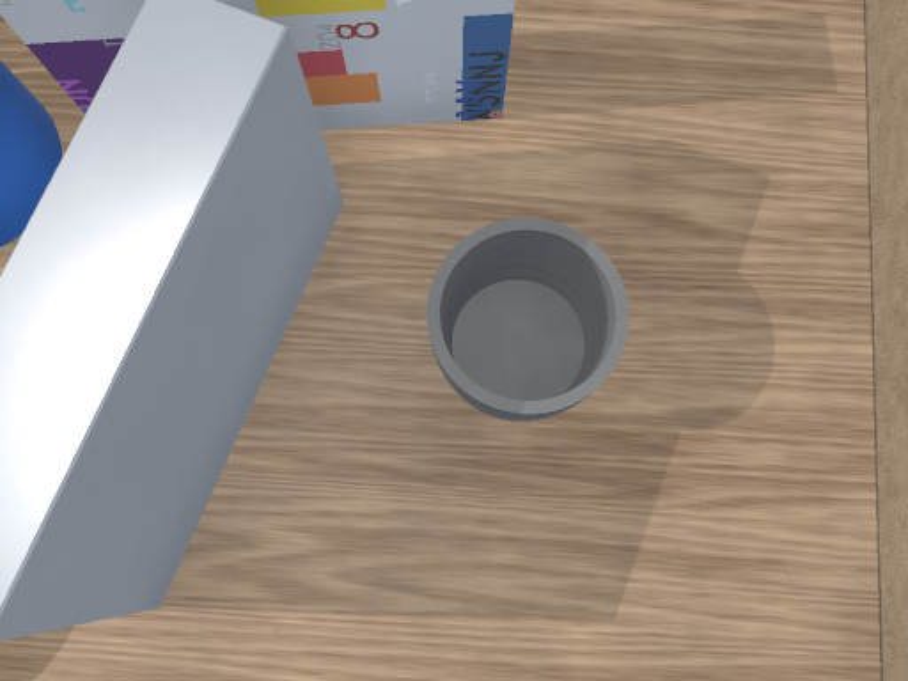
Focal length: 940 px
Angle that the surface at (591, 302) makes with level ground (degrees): 85
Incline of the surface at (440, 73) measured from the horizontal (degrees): 90
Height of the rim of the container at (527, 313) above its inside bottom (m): 0.053
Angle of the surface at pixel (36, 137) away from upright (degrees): 0
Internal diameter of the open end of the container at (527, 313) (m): 0.065
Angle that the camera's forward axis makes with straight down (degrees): 12
